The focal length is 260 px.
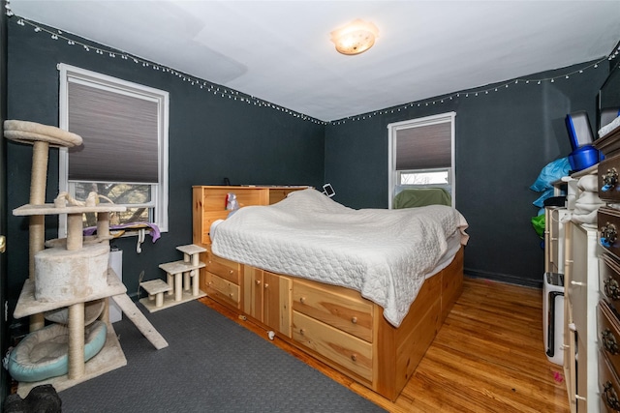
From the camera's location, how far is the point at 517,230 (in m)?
3.02

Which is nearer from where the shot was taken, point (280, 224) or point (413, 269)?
point (413, 269)

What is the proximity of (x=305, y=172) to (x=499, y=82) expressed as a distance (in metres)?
2.85

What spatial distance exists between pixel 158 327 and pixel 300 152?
3128 mm

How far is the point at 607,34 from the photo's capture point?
2.16m

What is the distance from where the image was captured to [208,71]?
110 inches

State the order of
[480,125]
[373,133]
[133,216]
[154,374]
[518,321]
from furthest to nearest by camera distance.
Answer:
1. [373,133]
2. [480,125]
3. [133,216]
4. [518,321]
5. [154,374]

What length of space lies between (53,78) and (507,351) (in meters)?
3.98

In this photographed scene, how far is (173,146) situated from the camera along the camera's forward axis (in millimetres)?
2781

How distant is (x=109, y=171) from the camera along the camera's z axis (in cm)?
239

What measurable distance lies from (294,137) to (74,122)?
2.68m

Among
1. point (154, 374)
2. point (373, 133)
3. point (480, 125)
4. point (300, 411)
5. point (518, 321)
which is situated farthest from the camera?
point (373, 133)

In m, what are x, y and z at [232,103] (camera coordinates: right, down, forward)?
(-0.99, -1.33, 3.30)

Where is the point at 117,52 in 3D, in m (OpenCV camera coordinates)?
(-1.79, -1.44, 2.39)

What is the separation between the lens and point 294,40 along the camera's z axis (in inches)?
87.5

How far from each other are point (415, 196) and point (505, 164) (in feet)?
3.60

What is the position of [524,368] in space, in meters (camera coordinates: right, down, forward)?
(1.32, 0.99, 1.58)

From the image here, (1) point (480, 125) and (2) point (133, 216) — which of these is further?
(1) point (480, 125)

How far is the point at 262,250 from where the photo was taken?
6.46 feet

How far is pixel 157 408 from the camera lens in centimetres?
128

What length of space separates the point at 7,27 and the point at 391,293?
3.25 meters

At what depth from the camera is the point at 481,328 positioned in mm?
2039

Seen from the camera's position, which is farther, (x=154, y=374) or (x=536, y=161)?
(x=536, y=161)
